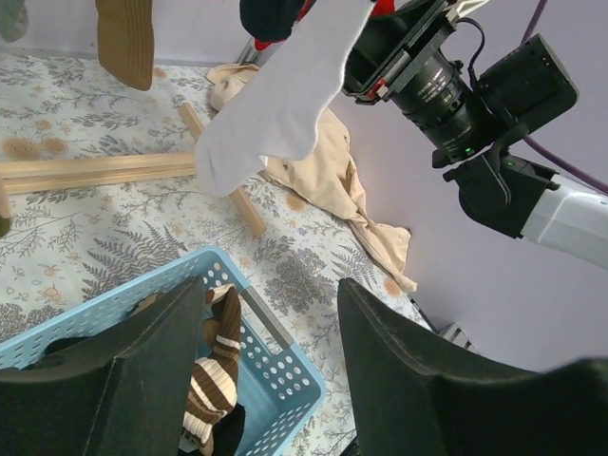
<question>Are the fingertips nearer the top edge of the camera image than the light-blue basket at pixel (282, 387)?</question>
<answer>yes</answer>
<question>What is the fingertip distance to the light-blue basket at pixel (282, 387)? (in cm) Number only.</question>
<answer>35.4</answer>
